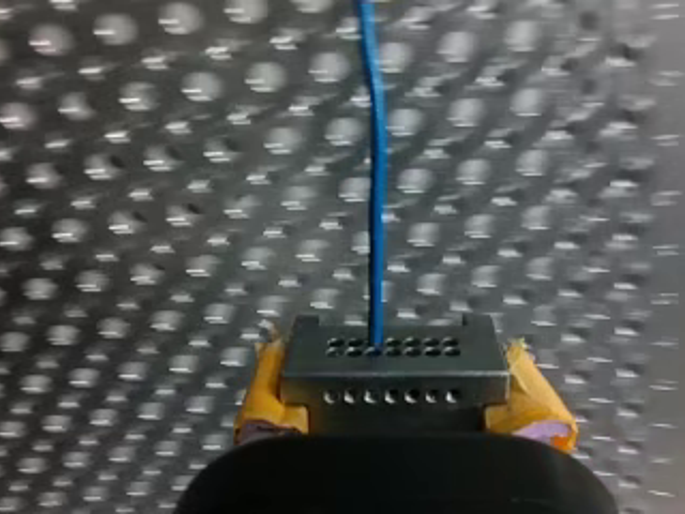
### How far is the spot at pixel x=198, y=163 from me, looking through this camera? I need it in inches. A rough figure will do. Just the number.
9

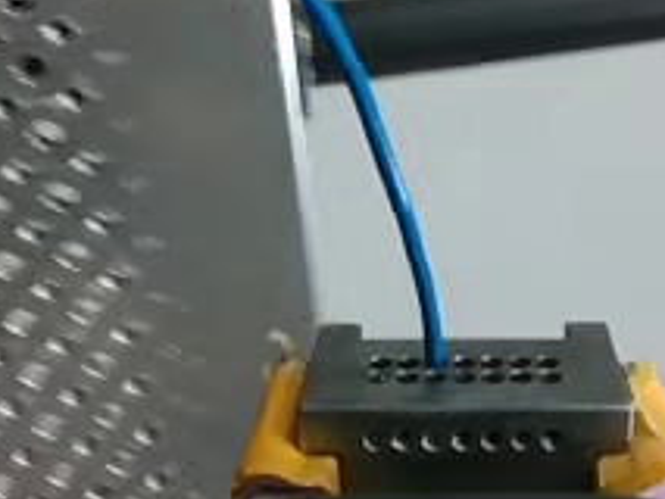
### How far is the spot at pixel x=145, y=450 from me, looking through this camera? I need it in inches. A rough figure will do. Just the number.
13

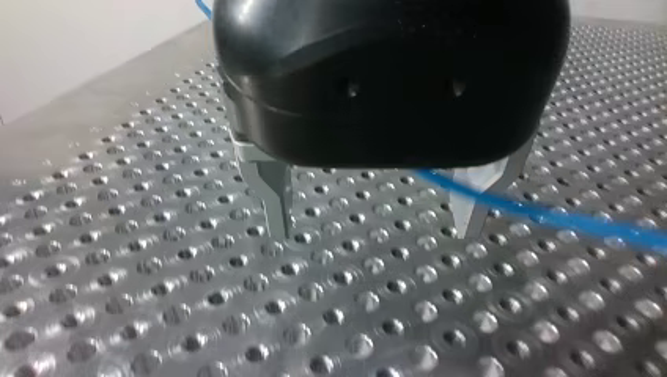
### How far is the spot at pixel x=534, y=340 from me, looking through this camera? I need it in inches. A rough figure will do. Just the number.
6

